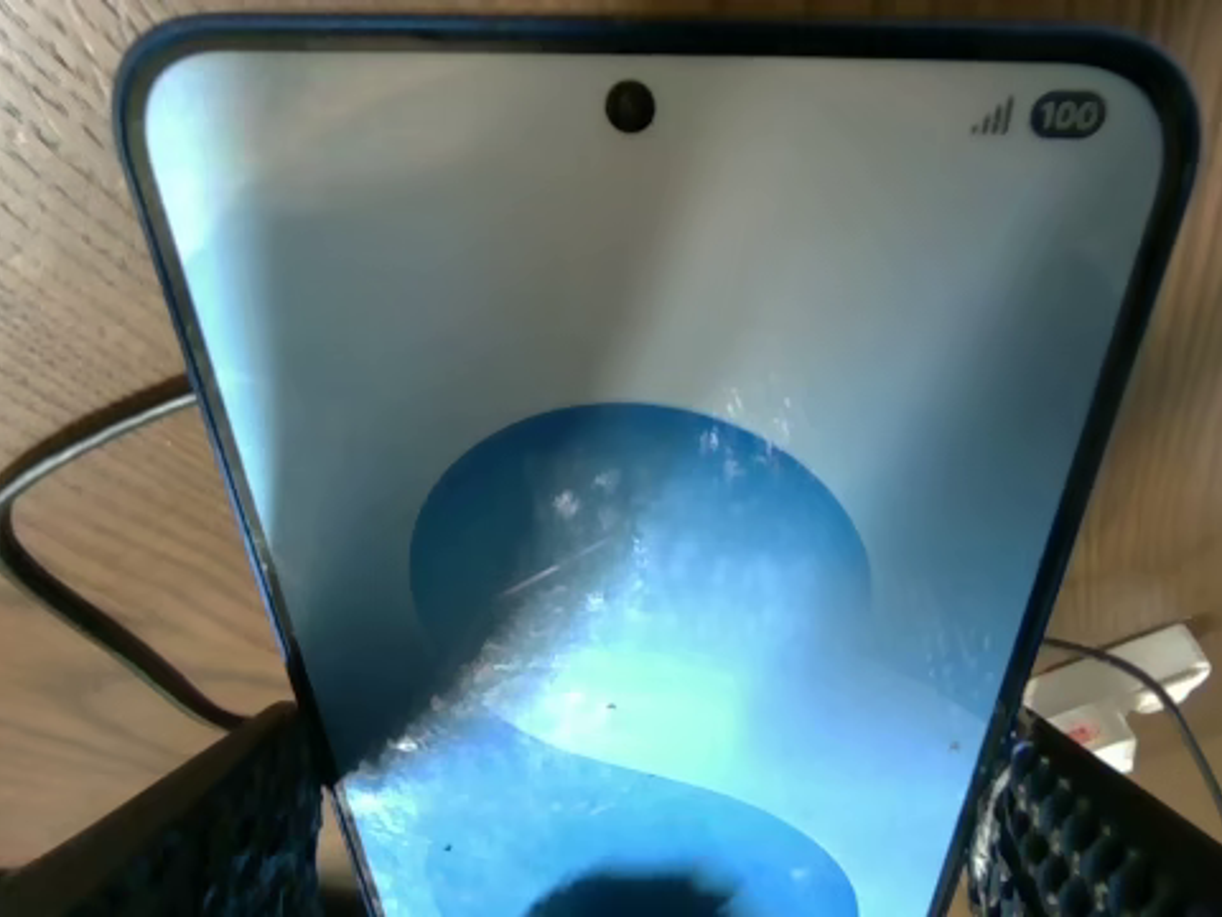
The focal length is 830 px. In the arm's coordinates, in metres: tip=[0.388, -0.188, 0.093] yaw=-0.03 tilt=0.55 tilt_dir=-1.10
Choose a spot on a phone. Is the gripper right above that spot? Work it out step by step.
Phone: pixel (660, 296)
Where the gripper would land: (650, 752)
Error right in the picture ≈ 0.005 m
Error up in the picture ≈ 0.053 m
Picture right, in the arm's axes = (cos(yaw), sin(yaw)) = (cos(-0.03), sin(-0.03)) = (1.000, -0.030)
Picture up, in the arm's axes = (-sin(yaw), cos(yaw)) = (0.030, 1.000)
Move = error right × picture right + error up × picture up = 0.005 × (1.000, -0.030) + 0.053 × (0.030, 1.000) = (0.007, 0.053) m
Target = tip + move = (0.388, -0.188) + (0.007, 0.053) = (0.395, -0.135) m
Distance to move = √(0.007² + 0.053²) = 0.053 m
Lined up (within 0.02 m)? 0.053 ≥ 0.02, so no
